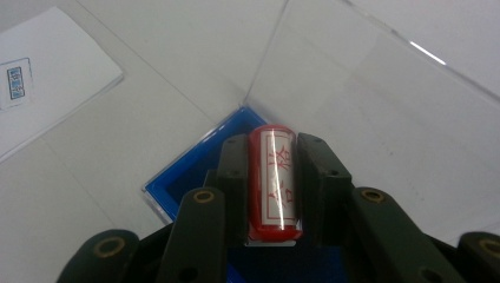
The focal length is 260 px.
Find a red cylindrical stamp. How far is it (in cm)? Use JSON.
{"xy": [275, 223], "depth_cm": 8.1}
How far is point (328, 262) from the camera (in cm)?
13.9
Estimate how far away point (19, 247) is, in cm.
14.8
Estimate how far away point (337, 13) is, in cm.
24.0
